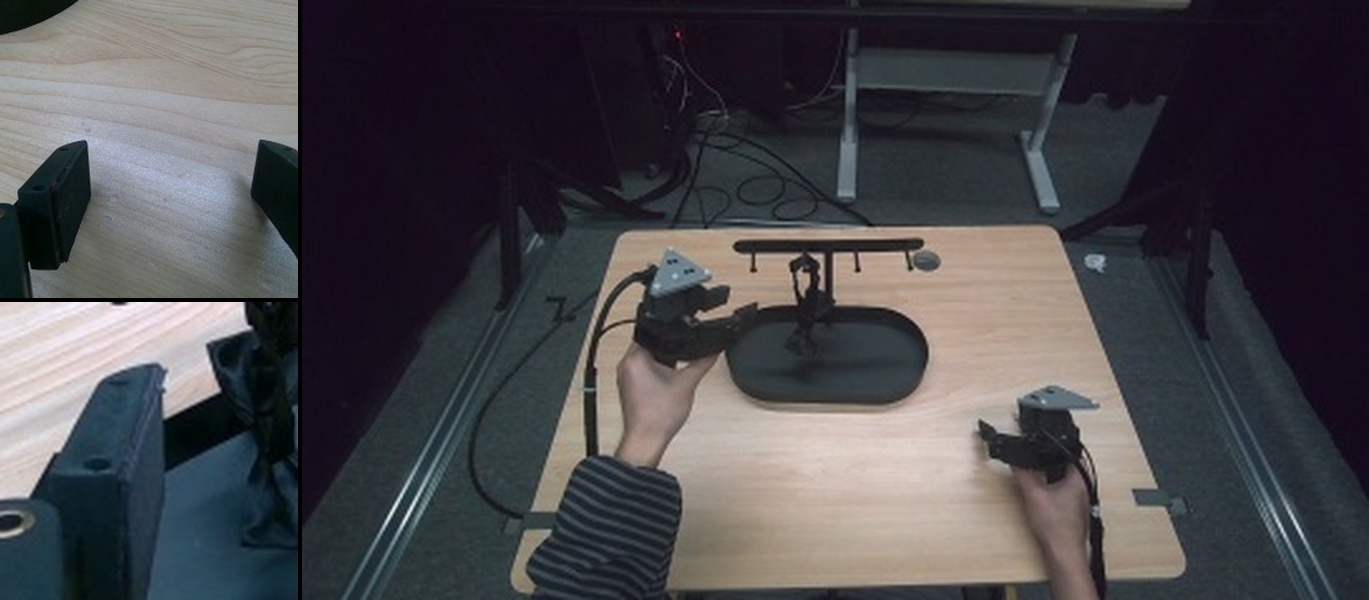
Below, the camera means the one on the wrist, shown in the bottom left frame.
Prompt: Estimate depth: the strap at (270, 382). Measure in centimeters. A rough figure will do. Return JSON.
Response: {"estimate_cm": 26}

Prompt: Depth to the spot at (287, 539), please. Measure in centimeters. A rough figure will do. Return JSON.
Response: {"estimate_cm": 27}

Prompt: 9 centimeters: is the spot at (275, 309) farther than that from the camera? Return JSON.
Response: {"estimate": true}

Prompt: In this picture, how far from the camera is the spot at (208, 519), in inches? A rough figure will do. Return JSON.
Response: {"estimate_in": 13}

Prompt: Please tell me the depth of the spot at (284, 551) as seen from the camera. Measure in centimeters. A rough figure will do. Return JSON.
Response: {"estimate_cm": 31}

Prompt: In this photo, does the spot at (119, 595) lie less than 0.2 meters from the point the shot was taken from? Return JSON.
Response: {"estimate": true}

